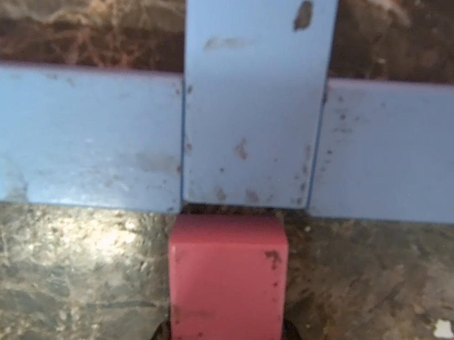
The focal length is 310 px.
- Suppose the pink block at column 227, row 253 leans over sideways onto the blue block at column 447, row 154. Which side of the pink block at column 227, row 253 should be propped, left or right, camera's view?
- right
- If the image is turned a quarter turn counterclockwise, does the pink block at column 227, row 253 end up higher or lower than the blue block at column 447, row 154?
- lower
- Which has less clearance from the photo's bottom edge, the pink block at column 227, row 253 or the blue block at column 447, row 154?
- the pink block
